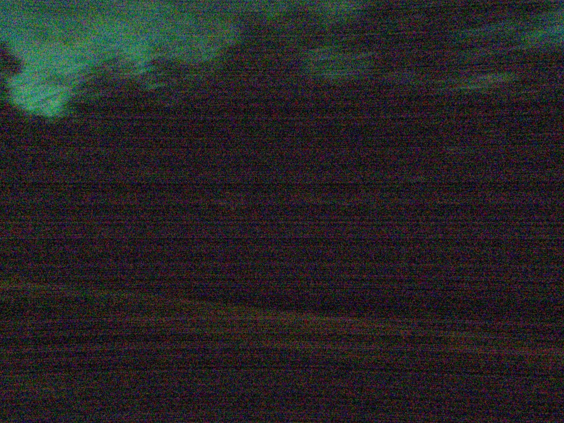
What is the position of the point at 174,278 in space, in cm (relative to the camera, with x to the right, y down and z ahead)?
(-196, 117, 687)

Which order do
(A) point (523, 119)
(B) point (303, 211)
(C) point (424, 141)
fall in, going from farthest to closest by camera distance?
1. (B) point (303, 211)
2. (C) point (424, 141)
3. (A) point (523, 119)

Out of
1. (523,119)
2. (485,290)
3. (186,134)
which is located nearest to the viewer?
(523,119)

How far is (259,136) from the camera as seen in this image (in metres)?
5.91

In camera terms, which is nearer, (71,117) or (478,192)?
(478,192)

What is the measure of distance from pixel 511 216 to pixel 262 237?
3.13 metres

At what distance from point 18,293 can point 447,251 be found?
5.54 m

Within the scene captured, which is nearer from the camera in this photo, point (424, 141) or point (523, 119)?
point (523, 119)

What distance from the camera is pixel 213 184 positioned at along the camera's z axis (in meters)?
5.90

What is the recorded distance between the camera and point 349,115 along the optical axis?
188 inches

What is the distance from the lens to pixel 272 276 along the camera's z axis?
505 cm

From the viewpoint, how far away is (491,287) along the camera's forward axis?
484 centimetres

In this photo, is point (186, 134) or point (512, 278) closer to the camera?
point (512, 278)

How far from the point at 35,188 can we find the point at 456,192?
26.8 ft

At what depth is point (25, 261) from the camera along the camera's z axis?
26.0 feet

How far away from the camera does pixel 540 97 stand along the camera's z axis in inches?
188

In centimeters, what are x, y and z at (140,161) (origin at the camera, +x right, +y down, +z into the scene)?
(-236, -81, 631)

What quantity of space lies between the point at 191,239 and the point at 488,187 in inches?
168

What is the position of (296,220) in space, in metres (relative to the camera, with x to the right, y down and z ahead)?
(0.20, 0.13, 5.75)

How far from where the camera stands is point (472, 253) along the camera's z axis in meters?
4.76

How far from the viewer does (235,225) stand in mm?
6442

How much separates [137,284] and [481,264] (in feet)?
17.7

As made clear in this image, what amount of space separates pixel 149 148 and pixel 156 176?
843 millimetres
